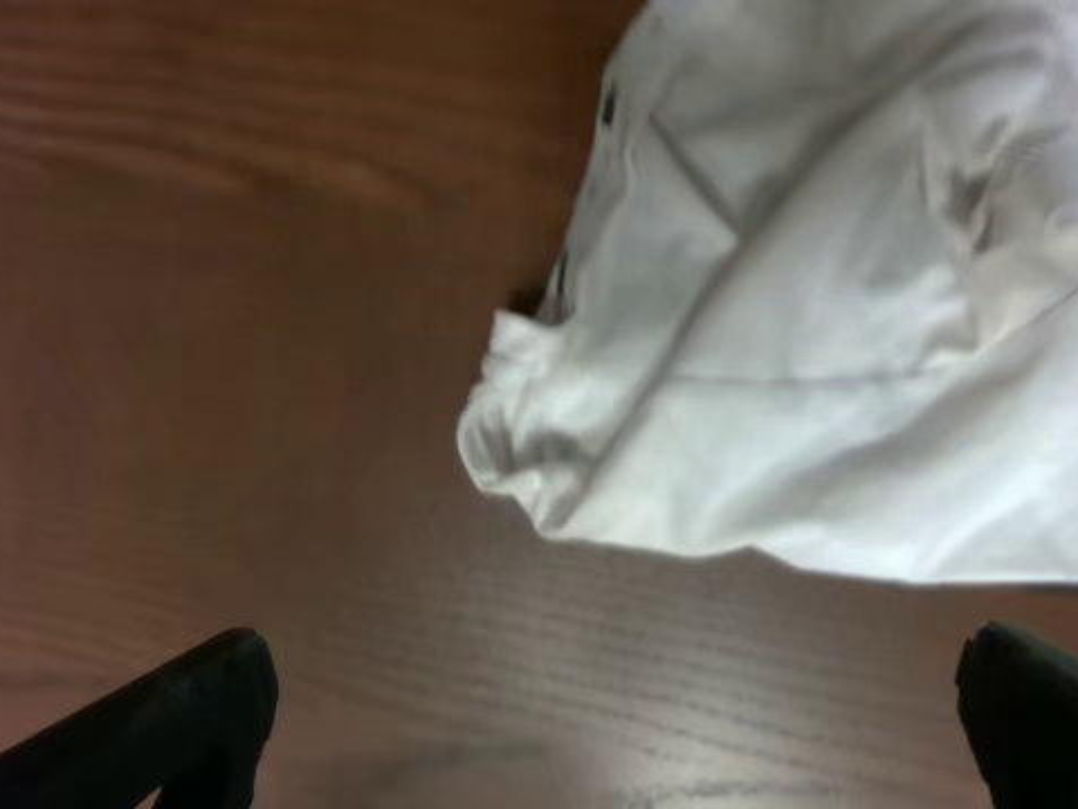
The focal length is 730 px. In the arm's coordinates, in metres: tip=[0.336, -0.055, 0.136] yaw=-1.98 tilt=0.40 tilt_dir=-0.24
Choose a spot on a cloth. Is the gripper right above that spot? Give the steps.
Cloth: pixel (919, 351)
Going straight down, the gripper lands at: (647, 481)
Gap right in the image ≈ 0.088 m
Gap up in the image ≈ 0.044 m
Image right, in the arm's axes = (cos(yaw), sin(yaw)) = (cos(-1.98), sin(-1.98)) = (-0.398, -0.917)
Image up, in the arm's axes = (-sin(yaw), cos(yaw)) = (0.917, -0.398)
Move = gap right * image right + gap up * image up = 0.088 * (-0.398, -0.917) + 0.044 * (0.917, -0.398) = (0.005, -0.098) m
New position = tip + move = (0.336, -0.055) + (0.005, -0.098) = (0.341, -0.153) m
Length of the move = sqrt(0.005^2 + (-0.098)^2) = 0.098 m
Lined up (within 0.02 m)? 0.098 >= 0.02, so no
